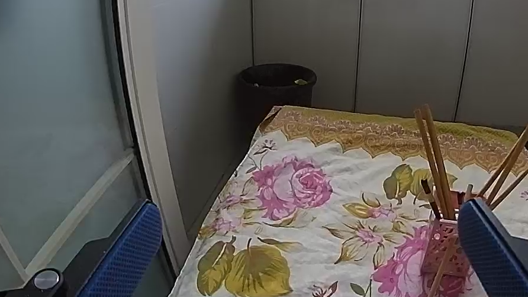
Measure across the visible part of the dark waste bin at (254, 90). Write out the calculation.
Physical size ≈ 23.7 cm
Edges: (239, 103), (312, 92)
Apparent size = sqrt((312 - 239)^2 + (103 - 92)^2) = 74 px
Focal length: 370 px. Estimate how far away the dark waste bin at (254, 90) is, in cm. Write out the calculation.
Depth = focal length * physical size / apparent size = 370 * 23.7 / 74 = 118.5 cm
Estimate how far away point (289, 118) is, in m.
0.840
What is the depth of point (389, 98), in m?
1.365
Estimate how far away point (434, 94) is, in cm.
133.2
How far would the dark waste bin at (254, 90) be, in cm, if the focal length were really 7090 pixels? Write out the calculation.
Depth = focal length * physical size / apparent size = 7090 * 23.7 / 74 = 2270.7 cm
